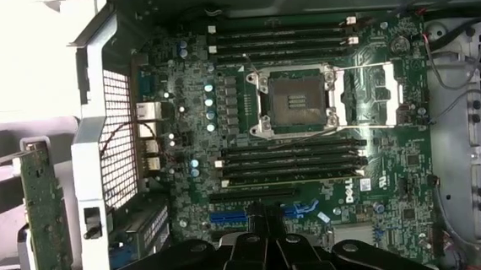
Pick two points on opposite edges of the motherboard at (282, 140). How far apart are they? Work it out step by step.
True size ≈ 30.3 cm
Endpoints: (142, 143), (429, 138)
Size in pixels = sqrt((429 - 142)^2 + (143 - 138)^2) = 287 px
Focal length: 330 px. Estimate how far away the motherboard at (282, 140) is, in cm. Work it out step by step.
Depth = focal length * true size / size in pixels = 330 * 30.3 / 287 = 34.8 cm
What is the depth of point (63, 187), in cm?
36.5
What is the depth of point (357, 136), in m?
0.35
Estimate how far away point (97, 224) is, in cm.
20.3
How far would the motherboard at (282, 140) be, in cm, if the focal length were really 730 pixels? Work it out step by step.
Depth = focal length * true size / size in pixels = 730 * 30.3 / 287 = 77.1 cm
